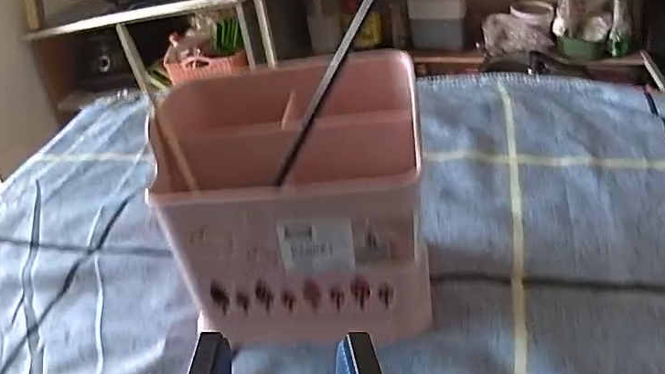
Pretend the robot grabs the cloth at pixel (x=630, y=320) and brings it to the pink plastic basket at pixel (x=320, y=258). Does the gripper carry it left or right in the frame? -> Left
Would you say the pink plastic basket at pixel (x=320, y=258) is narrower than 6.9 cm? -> No
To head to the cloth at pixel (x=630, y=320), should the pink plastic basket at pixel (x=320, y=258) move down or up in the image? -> Down
